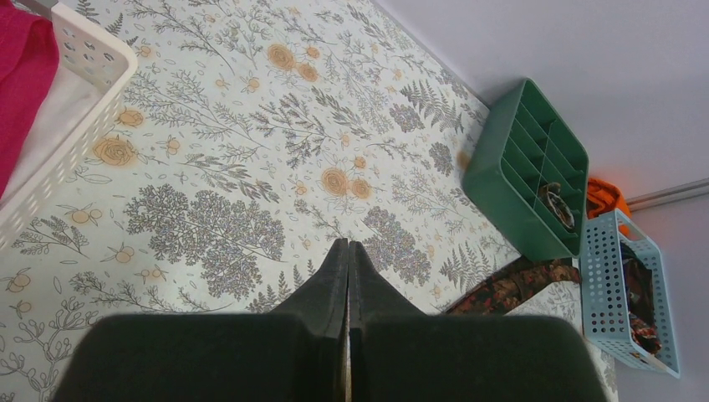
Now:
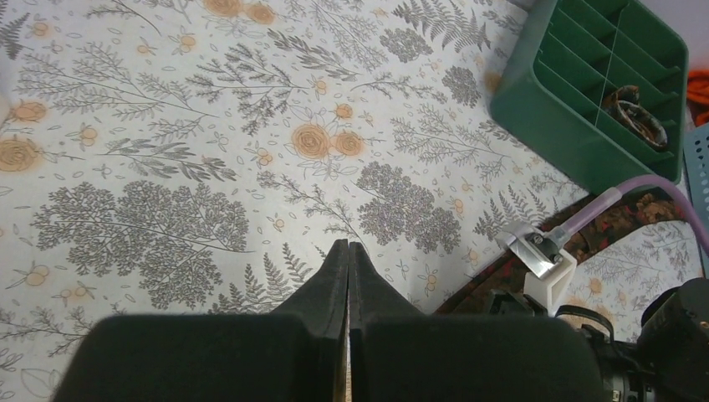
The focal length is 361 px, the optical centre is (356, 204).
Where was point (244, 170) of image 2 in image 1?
[285, 196]
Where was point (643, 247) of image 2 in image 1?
[547, 302]
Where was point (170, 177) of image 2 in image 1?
[231, 191]
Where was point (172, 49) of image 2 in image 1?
[241, 88]
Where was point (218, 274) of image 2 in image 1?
[259, 275]
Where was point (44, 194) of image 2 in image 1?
[136, 188]
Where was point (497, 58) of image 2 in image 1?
[467, 141]
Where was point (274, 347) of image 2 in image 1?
on the gripper
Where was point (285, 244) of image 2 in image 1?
[309, 260]
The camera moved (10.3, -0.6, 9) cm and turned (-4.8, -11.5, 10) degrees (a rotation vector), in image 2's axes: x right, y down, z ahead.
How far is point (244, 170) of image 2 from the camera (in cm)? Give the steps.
Match in image 1: (285, 196)
Lens distortion: small
With the camera's turn undone = (285, 196) rotated by (4.8, 11.5, -10) degrees = (355, 172)
Disparity in x = 355 - 244 = 111 px
Pixels from centre = 355 - 356 = -1 px
Depth = (focal length * move right - pixels from centre * move ahead) / disparity = (361 * 10.3 - (-1) * 9) / 111 = (3718.3 - (-9)) / 111 = 3727.3 / 111 = 33.6 cm
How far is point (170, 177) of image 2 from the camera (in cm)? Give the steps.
Match in image 1: (231, 191)
Lens distortion: small
With the camera's turn undone = (231, 191) rotated by (4.8, 11.5, -10) degrees = (304, 177)
Disparity in x = 304 - 170 = 134 px
Pixels from centre = 304 - 356 = -52 px
Depth = (focal length * move right - pixels from centre * move ahead) / disparity = (361 * 10.3 - (-52) * 9) / 134 = (3718.3 - (-468)) / 134 = 4186.3 / 134 = 31.2 cm
